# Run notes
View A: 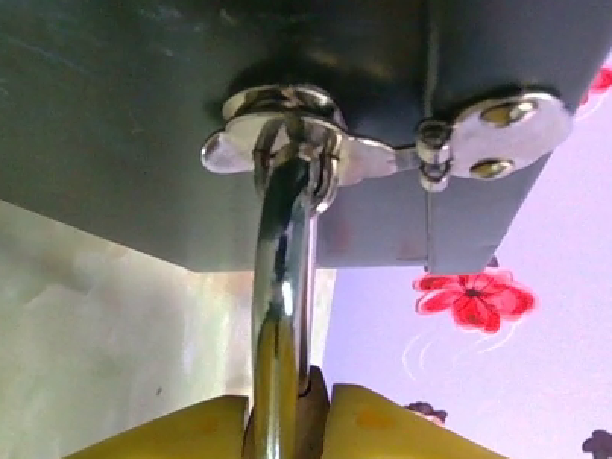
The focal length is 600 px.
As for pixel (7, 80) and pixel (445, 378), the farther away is pixel (445, 378).
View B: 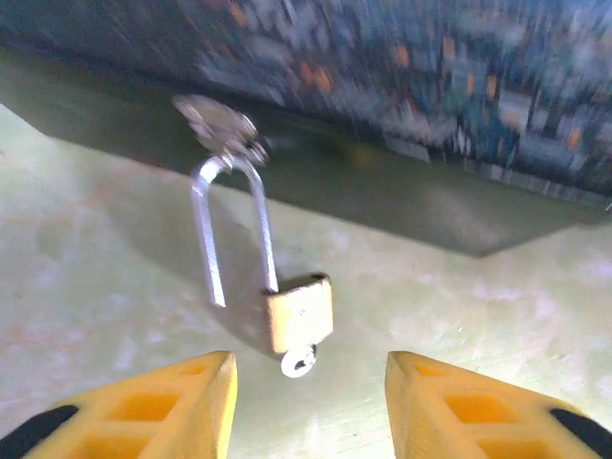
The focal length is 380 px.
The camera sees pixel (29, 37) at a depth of 104 millimetres.
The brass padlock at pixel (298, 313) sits 151 millimetres from the camera.
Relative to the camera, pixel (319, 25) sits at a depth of 106 millimetres.
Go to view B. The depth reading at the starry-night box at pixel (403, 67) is 103 millimetres.
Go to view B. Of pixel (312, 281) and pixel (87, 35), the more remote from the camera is pixel (312, 281).
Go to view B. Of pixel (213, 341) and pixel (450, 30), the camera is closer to pixel (450, 30).
